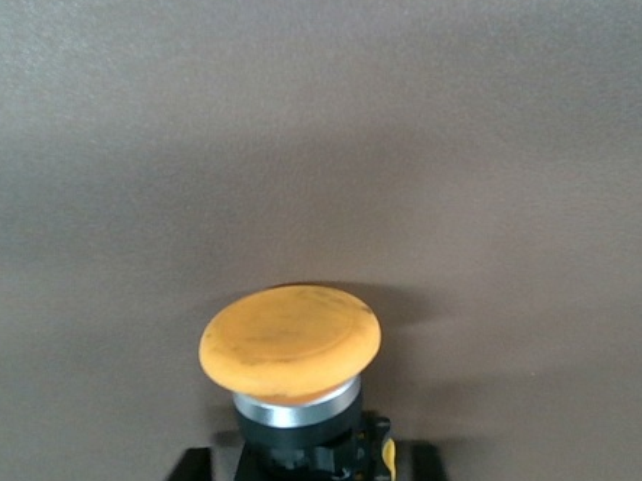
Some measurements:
> Next, the distance between the yellow-orange button at (293, 345) and point (405, 70).
6.2 centimetres
> How far away does the yellow-orange button at (293, 345) sit from the point where this was shot?
11.4 centimetres
> How far is point (289, 293) from me, looking through this camera?
13.0 centimetres
> How far from the camera would you say point (405, 70) is?
11.8 centimetres
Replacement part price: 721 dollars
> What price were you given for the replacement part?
721 dollars
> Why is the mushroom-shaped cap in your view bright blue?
It isn't blue; it's yellow-orange.
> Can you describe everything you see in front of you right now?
I see a rounded yellow-orange cap, a bit smudged on top, sitting on a silver ring and a black base at the bottom of the view. Behind it is a plain grey-brown surface with soft shadows on it. Some other black parts are visible along the bottom edge.
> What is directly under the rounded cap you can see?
A silver metallic ring is directly under the cap.
